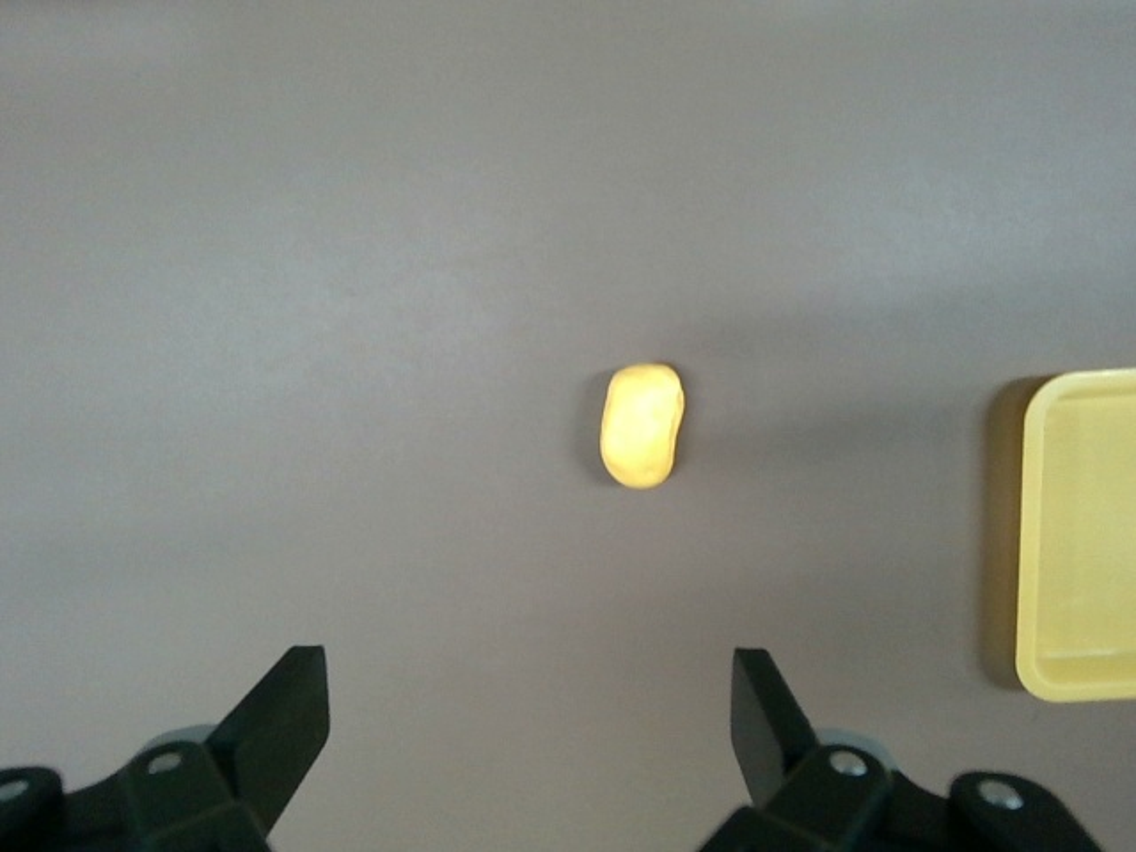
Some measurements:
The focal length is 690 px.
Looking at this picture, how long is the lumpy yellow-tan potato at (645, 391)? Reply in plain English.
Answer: Roughly 9.2 cm at its longest.
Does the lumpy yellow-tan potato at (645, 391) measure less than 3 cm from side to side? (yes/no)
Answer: no
